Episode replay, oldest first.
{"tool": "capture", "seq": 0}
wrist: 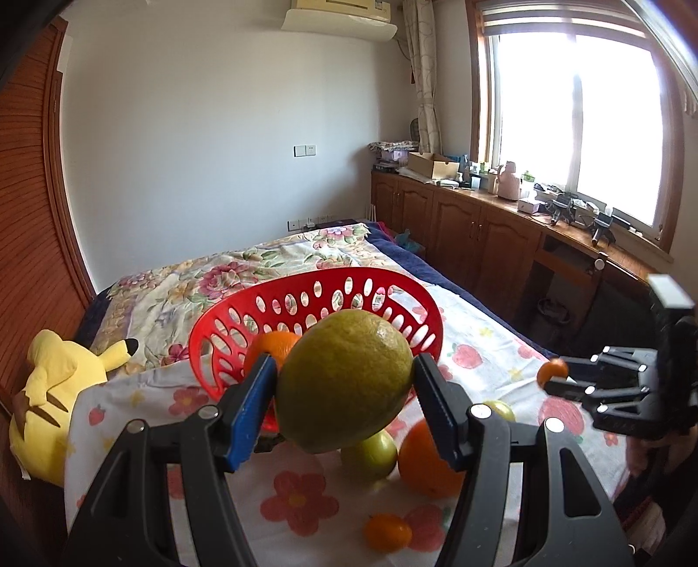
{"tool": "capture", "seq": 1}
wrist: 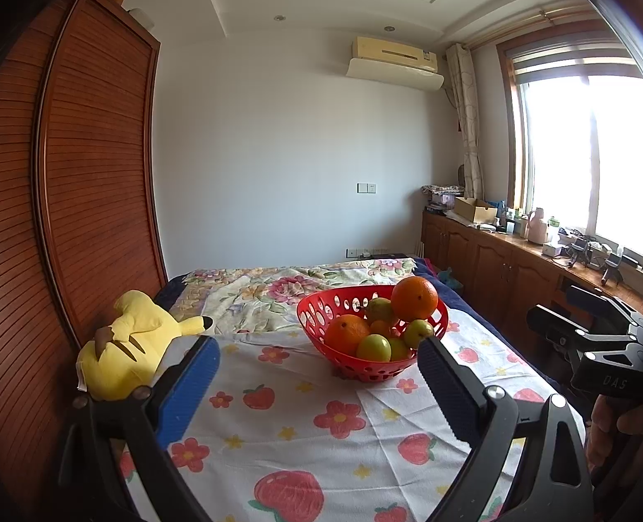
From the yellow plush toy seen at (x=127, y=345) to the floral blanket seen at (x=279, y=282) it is 0.9 m.
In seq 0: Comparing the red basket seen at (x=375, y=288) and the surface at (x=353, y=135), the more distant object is the surface at (x=353, y=135).
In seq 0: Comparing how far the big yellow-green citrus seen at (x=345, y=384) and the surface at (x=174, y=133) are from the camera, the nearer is the big yellow-green citrus seen at (x=345, y=384).
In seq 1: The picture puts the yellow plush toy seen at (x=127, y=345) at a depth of 0.5 m.
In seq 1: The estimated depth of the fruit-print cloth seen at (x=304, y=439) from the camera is 0.3 m.
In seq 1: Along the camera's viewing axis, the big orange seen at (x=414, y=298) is 0.4 m out.
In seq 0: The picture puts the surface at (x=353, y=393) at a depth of 0.1 m.
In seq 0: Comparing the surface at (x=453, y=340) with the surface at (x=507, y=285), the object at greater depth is the surface at (x=507, y=285).
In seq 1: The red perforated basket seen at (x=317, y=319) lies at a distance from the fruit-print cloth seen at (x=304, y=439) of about 0.2 m.
